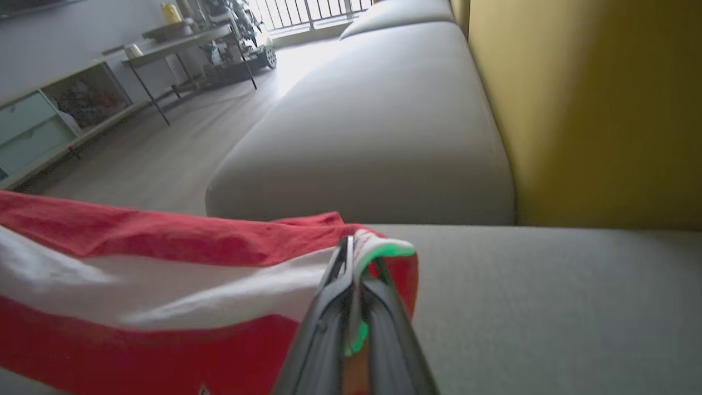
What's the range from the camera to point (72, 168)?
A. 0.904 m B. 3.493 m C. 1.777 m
C. 1.777 m
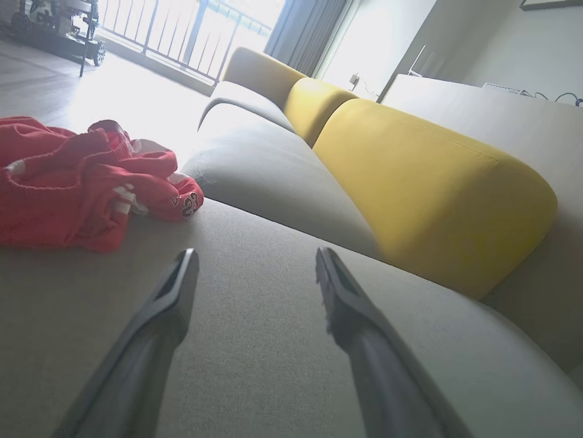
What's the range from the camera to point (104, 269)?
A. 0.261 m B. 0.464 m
A. 0.261 m
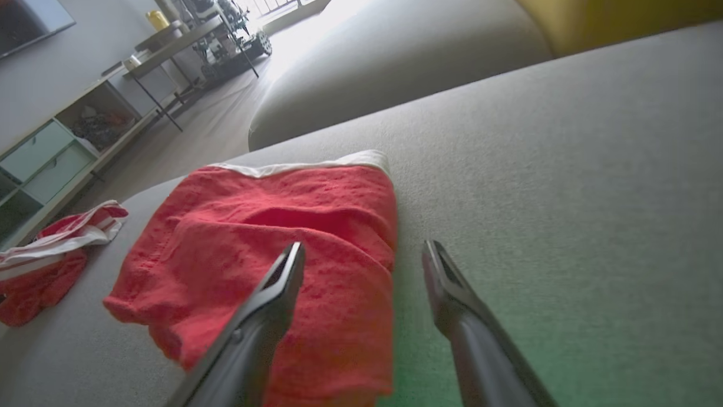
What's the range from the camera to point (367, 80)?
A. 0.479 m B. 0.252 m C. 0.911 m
A. 0.479 m
